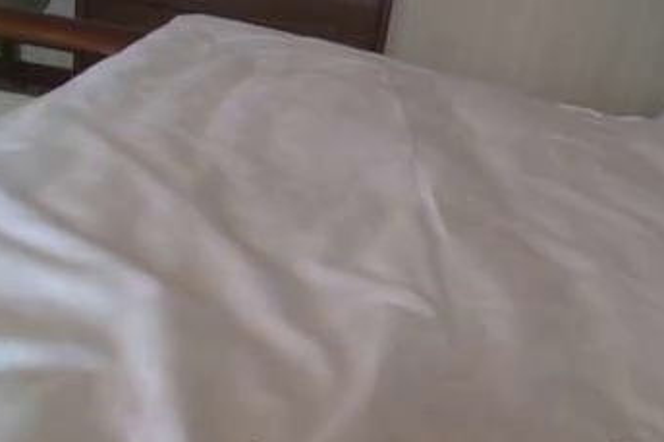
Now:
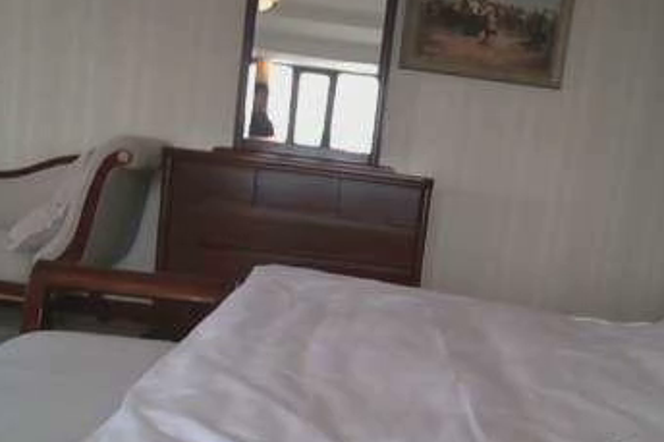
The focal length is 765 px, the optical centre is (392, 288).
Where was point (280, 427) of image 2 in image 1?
[140, 203]
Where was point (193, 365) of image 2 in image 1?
[45, 114]
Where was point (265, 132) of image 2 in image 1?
out of view
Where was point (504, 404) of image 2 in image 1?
[478, 193]
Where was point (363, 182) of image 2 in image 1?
out of view
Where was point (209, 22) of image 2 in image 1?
out of view
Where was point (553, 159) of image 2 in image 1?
out of view
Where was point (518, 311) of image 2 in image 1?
[496, 89]
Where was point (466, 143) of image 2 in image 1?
out of view
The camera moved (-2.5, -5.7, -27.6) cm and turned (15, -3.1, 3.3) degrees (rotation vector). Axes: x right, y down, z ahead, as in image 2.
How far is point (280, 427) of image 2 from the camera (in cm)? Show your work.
Match in image 1: (140, 203)
Lens distortion: small
Corrected for the turn = (140, 203) rotated by (-15, 3.1, -3.3) degrees = (185, 418)
Parallax in x = 185 − 280 = -95 px
Pixels from centre = 185 − 392 = -207 px
Depth = (focal length × move right − pixels from centre × move ahead) / parallax = (765 × (-2.5) − (-207) × (-27.6)) / (-95) = (-1912.5 − 5713.2) / (-95) = -7625.7 / (-95) = 80.3 cm
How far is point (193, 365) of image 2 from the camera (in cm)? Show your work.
Match in image 1: (45, 114)
Lens distortion: small
Corrected for the turn = (45, 114) rotated by (-15, 3.1, -3.3) degrees = (97, 337)
Parallax in x = 97 − 193 = -96 px
Pixels from centre = 97 − 392 = -295 px
Depth = (focal length × move right − pixels from centre × move ahead) / parallax = (765 × (-2.5) − (-295) × (-27.6)) / (-96) = (-1912.5 − 8142) / (-96) = -10054.5 / (-96) = 104.7 cm
